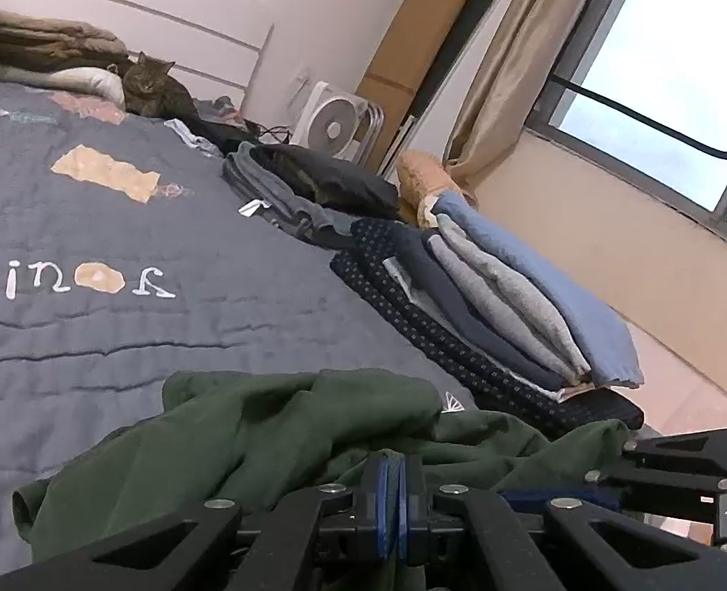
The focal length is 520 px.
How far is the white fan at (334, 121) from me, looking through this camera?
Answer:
199.2 centimeters
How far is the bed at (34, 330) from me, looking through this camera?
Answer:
37.7 centimeters
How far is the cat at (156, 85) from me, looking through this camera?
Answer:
138.4 centimeters
